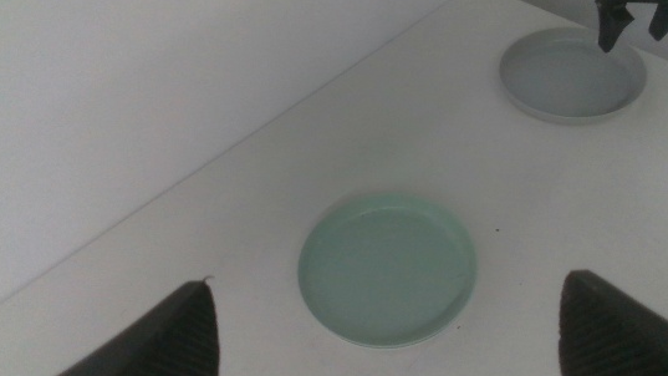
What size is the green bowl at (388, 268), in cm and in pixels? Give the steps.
Actual size ≈ 18.6 cm
Opposite edges: (299, 270), (475, 270)
Apparent size = 475 − 299 = 176 px
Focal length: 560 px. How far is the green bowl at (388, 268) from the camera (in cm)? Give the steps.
Depth = focal length × actual size ÷ apparent size = 560 × 18.6 ÷ 176 = 59.2 cm
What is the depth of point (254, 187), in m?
0.718
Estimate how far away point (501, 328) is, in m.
0.545
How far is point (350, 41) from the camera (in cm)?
81.0
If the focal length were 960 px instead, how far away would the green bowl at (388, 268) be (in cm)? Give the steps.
Depth = focal length × actual size ÷ apparent size = 960 × 18.6 ÷ 176 = 101.5 cm
